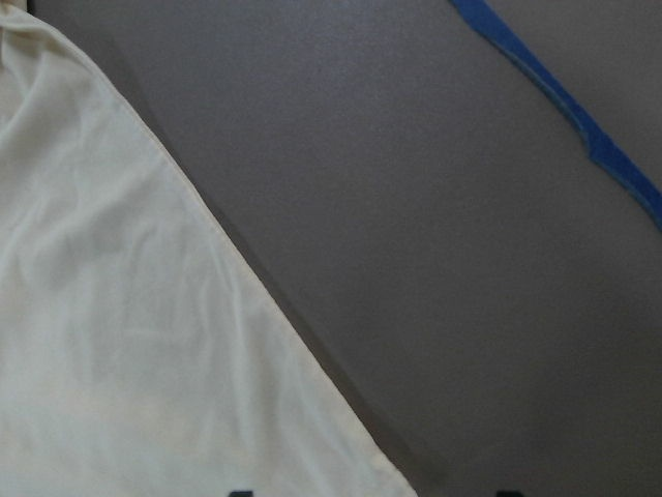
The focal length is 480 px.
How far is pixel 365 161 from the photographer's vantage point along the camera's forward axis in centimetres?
19.0

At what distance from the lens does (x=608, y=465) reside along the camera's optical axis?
157 mm

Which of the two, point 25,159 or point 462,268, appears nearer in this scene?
point 462,268

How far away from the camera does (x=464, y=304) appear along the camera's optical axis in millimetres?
174

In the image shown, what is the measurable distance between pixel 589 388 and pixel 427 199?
0.281ft

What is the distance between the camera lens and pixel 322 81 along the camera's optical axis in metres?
0.199

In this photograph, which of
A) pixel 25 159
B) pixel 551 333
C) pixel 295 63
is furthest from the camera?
pixel 25 159

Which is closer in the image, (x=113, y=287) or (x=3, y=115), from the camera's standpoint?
(x=113, y=287)

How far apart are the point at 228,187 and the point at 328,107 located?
0.054m

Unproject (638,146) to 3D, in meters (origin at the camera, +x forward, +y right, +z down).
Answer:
(0.165, 0.106, -0.035)

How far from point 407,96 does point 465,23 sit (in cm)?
3.6

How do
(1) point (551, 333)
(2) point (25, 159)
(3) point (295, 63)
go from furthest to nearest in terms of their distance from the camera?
1. (2) point (25, 159)
2. (3) point (295, 63)
3. (1) point (551, 333)

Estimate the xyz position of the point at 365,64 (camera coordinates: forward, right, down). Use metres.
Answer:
(0.195, 0.014, -0.074)

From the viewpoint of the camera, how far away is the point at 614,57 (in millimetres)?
170

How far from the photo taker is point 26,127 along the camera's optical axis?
237mm

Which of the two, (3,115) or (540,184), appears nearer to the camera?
(540,184)

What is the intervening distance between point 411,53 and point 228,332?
135 millimetres

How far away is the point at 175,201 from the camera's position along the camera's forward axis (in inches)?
8.22

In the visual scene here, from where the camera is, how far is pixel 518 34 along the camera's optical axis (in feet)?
0.589

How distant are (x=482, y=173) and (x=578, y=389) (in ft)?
0.270

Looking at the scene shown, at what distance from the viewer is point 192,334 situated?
7.96 inches

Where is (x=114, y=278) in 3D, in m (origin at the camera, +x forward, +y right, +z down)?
(0.216, -0.098, 0.014)

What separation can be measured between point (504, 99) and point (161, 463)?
0.646 ft
